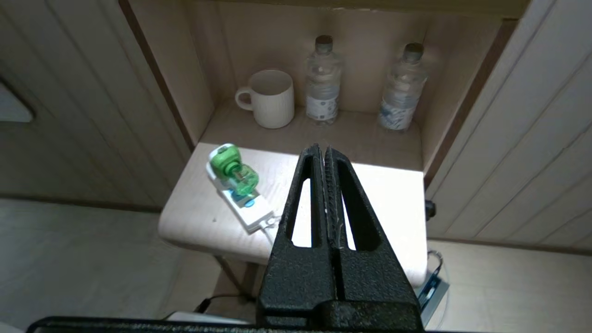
- Is the spot at <396, 72> nearer to the point the photo was taken from than the spot at <144, 110>?
- yes
- Is the spot at <380, 121> nearer the camera than the spot at <162, 298>, or is it the reverse? Answer in a sentence.
- Comparing how far the spot at <380, 121> and the spot at <162, 298> are from the camera, the nearer is the spot at <380, 121>.
- The spot at <148, 82> vs the spot at <540, 82>, which is nearer the lens? Answer in a sentence.
- Of the spot at <148, 82> and the spot at <540, 82>, the lower depth value goes to the spot at <540, 82>.
- Range to the spot at <318, 135>? Roughly is fine. Answer in a sentence.
- From where the picture was taken, the spot at <318, 135> is about 0.65 meters away.
- If you stretched a string from the spot at <318, 135> straight to the spot at <540, 82>, how long would it be? Roughly is fine. Answer in a sentence.
- The vector from the spot at <318, 135> to the spot at <540, 82> has a length of 0.46 meters.
